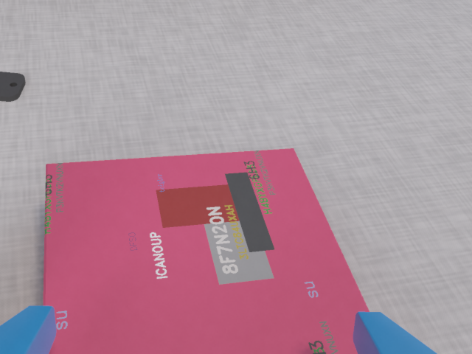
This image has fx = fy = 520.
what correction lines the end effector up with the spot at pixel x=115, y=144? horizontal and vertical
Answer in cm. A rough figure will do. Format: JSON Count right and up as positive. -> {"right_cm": -5, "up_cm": 1}
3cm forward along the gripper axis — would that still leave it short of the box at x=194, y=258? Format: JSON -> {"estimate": true}
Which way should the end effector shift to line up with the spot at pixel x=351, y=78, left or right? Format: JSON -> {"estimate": "right"}
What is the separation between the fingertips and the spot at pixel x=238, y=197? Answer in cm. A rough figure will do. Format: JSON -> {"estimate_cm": 7}
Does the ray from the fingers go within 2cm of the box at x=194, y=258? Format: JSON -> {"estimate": true}
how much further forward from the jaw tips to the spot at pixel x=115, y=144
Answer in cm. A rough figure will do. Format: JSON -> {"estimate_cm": 14}
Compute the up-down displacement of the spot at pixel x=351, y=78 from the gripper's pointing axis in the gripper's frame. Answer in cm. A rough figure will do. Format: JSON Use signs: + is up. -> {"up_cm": 3}
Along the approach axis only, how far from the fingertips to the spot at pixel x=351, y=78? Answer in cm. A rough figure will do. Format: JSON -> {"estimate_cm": 22}
